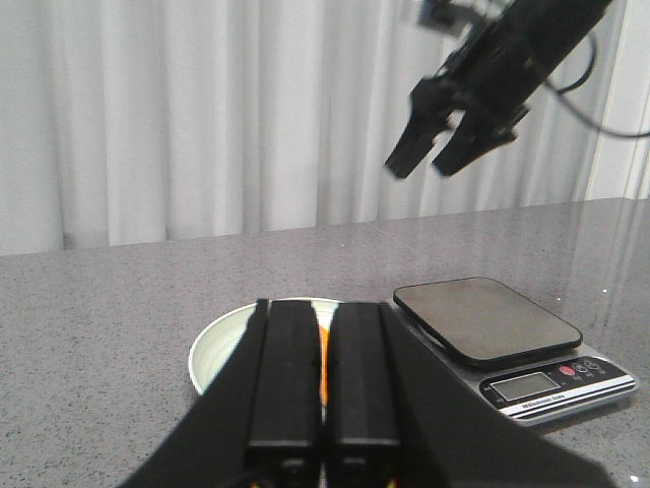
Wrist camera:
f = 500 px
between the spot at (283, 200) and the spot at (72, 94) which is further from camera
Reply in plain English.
It's the spot at (283, 200).
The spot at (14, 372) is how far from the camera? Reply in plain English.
It's 424 millimeters away.
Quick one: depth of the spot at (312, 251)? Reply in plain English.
Around 732 millimeters.
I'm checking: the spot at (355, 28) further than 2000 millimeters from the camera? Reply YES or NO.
NO
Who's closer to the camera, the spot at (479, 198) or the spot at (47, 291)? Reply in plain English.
The spot at (47, 291) is in front.
